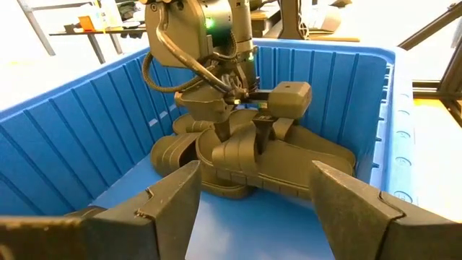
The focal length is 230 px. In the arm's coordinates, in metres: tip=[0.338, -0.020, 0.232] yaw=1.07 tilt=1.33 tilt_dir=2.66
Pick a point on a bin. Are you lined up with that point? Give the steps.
Bin: at (253, 210)
Where the gripper would land if lowered straight down: below the picture
Error right in the picture ≈ 0.002 m
Error up in the picture ≈ 0.146 m
Picture right, in the arm's axes = (cos(yaw), sin(yaw)) = (cos(1.07), sin(1.07)) = (0.480, 0.877)
Picture up, in the arm's axes = (-sin(yaw), cos(yaw)) = (-0.877, 0.480)
Move = error right × picture right + error up × picture up = 0.002 × (0.480, 0.877) + 0.146 × (-0.877, 0.480) = (-0.127, 0.072) m
Goal = tip + move = (0.338, -0.020) + (-0.127, 0.072) = (0.211, 0.052) m
Length of the move = √((-0.127)² + 0.072²) = 0.146 m
Lined up (within 0.02 m)? 0.146 ≥ 0.02, so no
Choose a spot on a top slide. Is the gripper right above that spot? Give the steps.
Top slide: at (238, 154)
Where the gripper would land if lowered straight down: below the picture
Error right in the picture ≈ -0.013 m
Error up in the picture ≈ 0.148 m
Picture right, in the arm's axes = (cos(yaw), sin(yaw)) = (cos(1.07), sin(1.07)) = (0.480, 0.877)
Picture up, in the arm's axes = (-sin(yaw), cos(yaw)) = (-0.877, 0.480)
Move = error right × picture right + error up × picture up = -0.013 × (0.480, 0.877) + 0.148 × (-0.877, 0.480) = (-0.136, 0.060) m
Goal = tip + move = (0.338, -0.020) + (-0.136, 0.060) = (0.202, 0.040) m
Length of the move = √((-0.136)² + 0.060²) = 0.149 m
Lined up (within 0.02 m)? 0.149 ≥ 0.02, so no
